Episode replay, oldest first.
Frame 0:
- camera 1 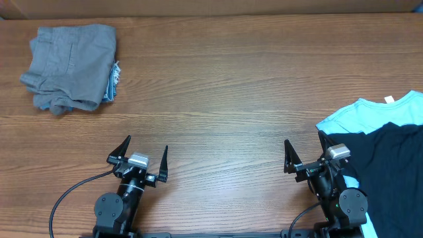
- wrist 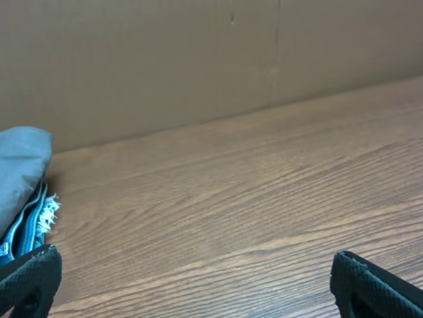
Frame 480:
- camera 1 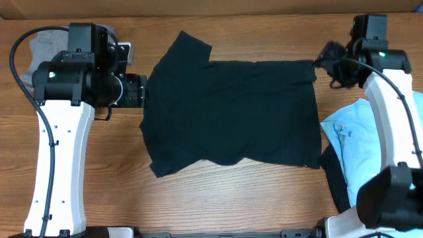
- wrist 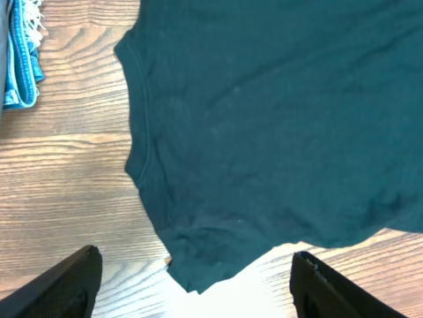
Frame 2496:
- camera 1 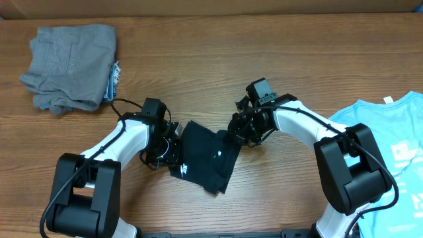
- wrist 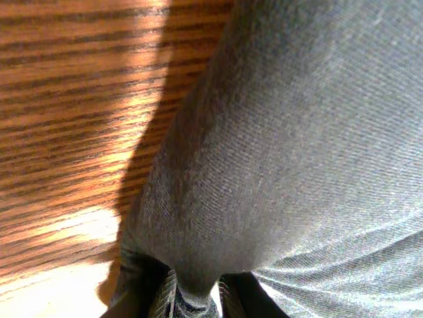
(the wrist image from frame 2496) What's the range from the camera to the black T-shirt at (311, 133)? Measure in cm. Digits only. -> 7.8
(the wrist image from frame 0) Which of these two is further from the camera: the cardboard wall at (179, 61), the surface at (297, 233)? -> cardboard wall at (179, 61)
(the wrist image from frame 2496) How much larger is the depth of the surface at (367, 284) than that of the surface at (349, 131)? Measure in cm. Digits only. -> 6.1
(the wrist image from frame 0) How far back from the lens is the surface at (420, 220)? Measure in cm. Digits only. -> 33.3
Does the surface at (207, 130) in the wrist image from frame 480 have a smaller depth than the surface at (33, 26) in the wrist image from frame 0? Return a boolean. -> True
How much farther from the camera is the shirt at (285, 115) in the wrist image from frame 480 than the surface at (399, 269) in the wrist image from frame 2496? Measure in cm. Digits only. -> 22.4
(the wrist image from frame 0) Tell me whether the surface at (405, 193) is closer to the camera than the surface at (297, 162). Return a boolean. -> True
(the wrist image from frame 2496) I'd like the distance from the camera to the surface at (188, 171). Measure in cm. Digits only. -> 7.4
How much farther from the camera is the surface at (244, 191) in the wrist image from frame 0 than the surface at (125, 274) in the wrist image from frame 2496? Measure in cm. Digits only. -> 32.1
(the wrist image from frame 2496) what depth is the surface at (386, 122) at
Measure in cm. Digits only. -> 8.5
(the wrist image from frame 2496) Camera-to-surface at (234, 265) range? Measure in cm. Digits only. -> 9.0
